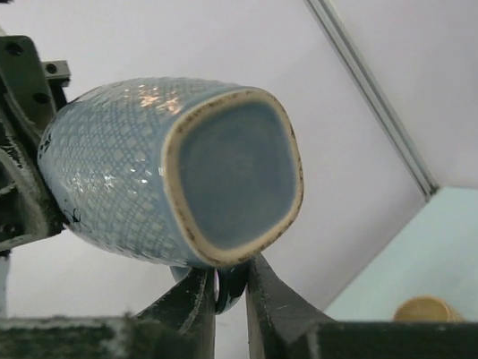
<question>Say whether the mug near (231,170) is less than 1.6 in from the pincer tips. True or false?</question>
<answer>False</answer>
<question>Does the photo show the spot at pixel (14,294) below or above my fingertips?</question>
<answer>Below</answer>
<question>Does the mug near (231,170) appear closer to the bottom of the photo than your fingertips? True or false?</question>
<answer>False</answer>
